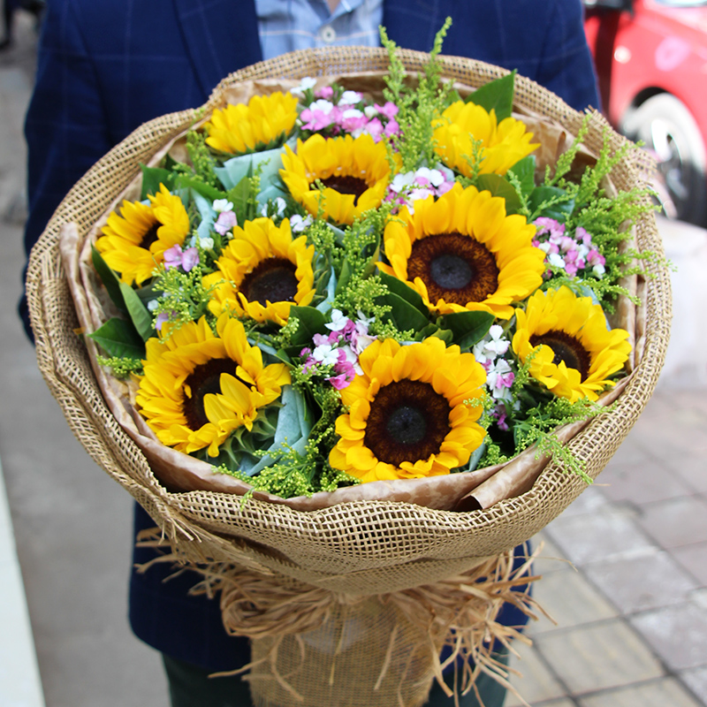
In this image, the depth of the sunflower bouquet near column 363, row 288 is roughly 72 centimetres.
Looking through the camera, the green leaf near column 109, row 279 is about 80 centimetres away.
The camera sees the sunflower near column 463, row 253 at a depth of 78 centimetres.
Between the spot at column 77, row 110 and the dark sunflower center near column 453, row 268, the one that comes first in depth is the dark sunflower center near column 453, row 268.
The 3D distance between the dark sunflower center near column 453, row 268 and the sunflower bouquet near column 363, row 288 comes to 8 centimetres.
In camera coordinates, the spot at column 457, row 371 has a depth of 71 centimetres.
Looking through the camera, the spot at column 186, row 316 is about 72 centimetres away.
